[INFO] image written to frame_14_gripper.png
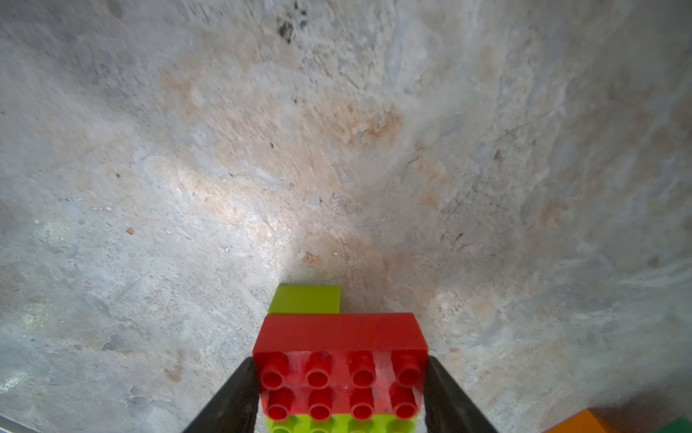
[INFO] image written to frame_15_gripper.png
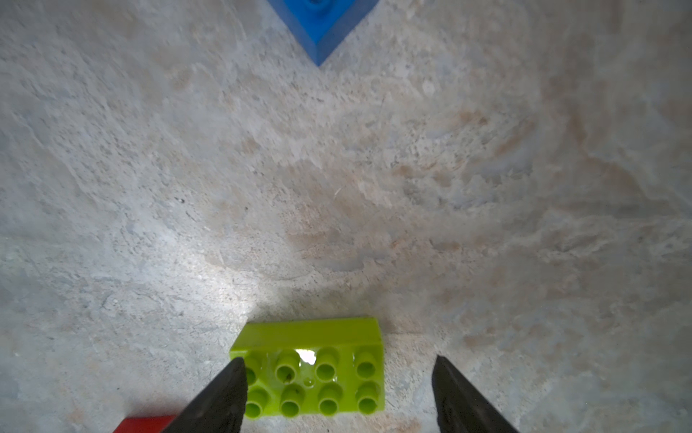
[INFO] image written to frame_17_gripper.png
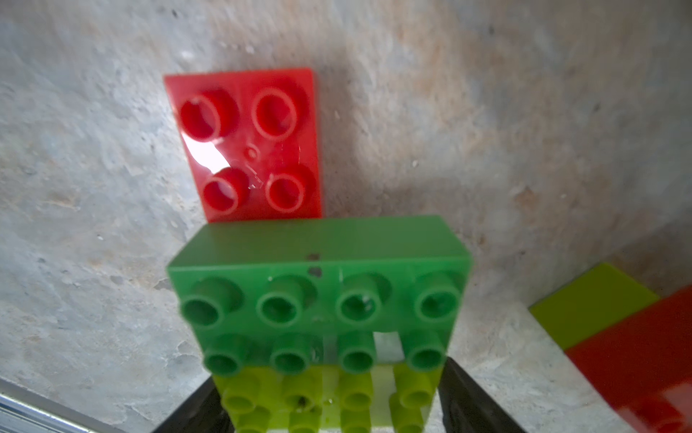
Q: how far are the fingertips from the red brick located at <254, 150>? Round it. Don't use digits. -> Three inches
